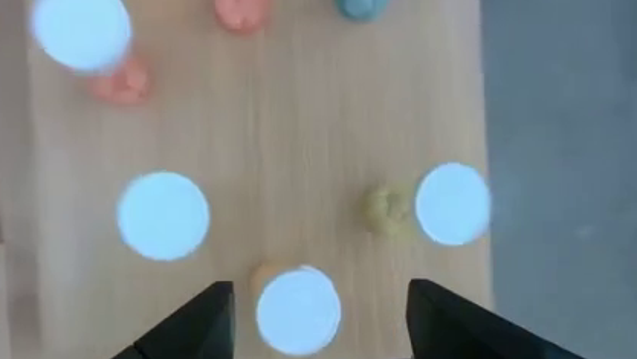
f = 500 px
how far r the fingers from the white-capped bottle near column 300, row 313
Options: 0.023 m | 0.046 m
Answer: 0.046 m
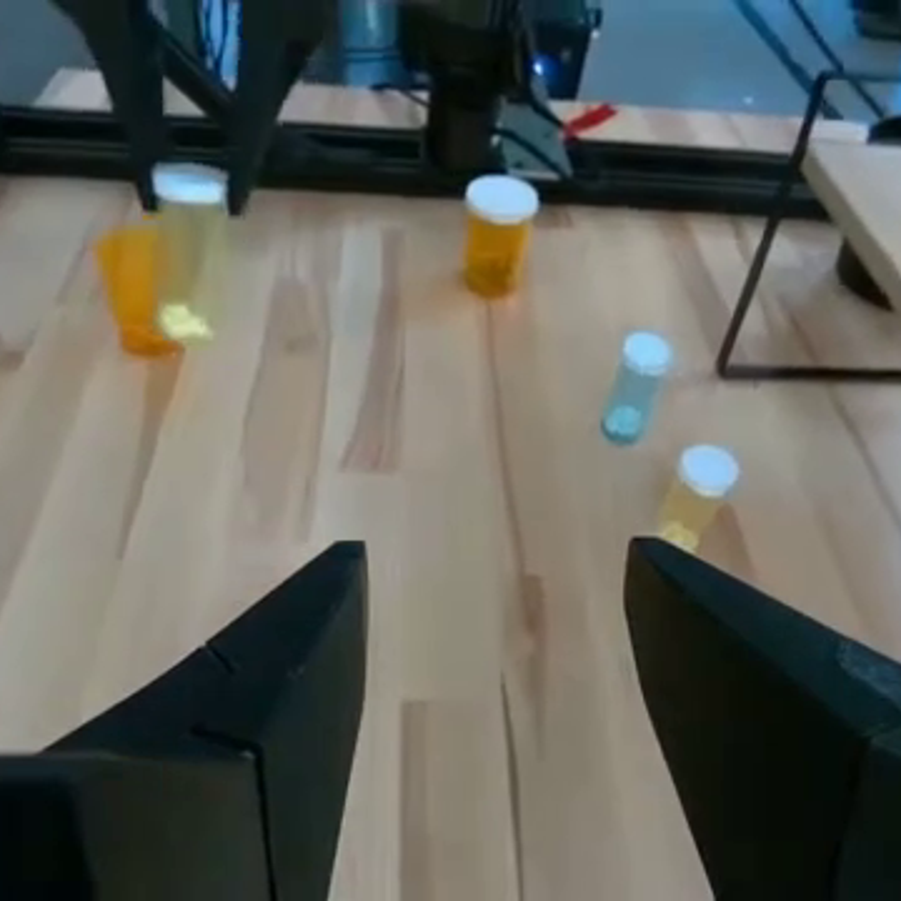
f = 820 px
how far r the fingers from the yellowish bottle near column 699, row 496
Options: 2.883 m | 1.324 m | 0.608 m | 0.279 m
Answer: 0.279 m
